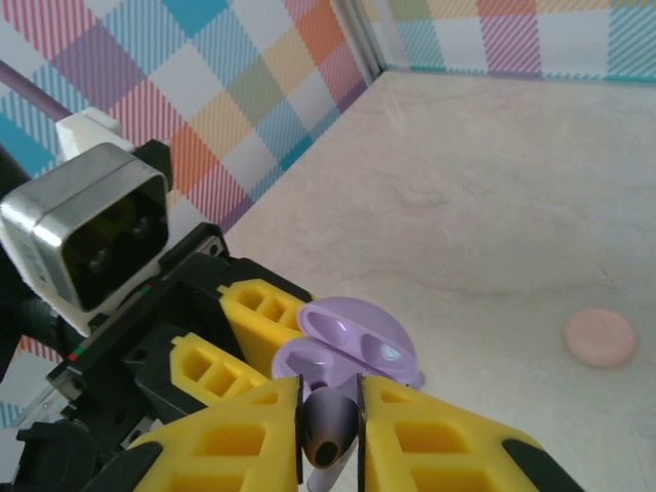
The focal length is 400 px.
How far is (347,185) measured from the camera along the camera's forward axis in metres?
0.63

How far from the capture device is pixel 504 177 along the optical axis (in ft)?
1.62

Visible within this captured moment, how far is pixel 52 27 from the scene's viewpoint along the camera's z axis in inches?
20.05

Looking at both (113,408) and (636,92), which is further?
(636,92)

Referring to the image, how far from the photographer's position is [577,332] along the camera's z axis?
33.6 cm

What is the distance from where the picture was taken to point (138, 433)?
0.578 ft

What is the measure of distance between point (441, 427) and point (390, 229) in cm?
47.0

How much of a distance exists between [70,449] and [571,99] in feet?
2.29

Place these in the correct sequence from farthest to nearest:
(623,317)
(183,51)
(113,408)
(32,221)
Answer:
(183,51) → (623,317) → (113,408) → (32,221)

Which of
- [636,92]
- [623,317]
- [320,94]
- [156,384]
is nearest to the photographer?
[156,384]

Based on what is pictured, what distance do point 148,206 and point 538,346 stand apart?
0.35 meters

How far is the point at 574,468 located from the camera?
11.72 inches

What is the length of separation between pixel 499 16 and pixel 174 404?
2.158ft

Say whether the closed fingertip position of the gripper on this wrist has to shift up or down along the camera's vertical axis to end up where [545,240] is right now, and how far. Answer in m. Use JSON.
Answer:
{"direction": "up", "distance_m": 0.042}

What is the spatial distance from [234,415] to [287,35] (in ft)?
2.49

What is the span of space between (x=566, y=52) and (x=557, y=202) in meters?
0.25

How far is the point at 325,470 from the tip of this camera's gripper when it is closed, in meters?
0.02

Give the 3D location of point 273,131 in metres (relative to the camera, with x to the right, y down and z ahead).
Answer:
(-0.094, -0.219, 0.760)

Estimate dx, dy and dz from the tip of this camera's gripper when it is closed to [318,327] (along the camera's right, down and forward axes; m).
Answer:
(-0.003, -0.005, 0.058)

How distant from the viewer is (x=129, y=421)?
17.0cm

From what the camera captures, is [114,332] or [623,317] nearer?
[114,332]

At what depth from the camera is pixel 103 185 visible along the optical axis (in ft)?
0.39

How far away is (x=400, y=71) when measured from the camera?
78.2 cm

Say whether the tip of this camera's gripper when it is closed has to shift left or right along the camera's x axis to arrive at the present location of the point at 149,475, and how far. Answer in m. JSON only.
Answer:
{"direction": "left", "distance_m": 0.025}

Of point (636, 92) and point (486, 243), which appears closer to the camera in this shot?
point (486, 243)

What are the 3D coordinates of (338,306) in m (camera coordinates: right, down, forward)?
(0.006, 0.022, 0.147)

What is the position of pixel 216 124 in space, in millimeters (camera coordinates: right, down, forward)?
(-182, -211, 688)
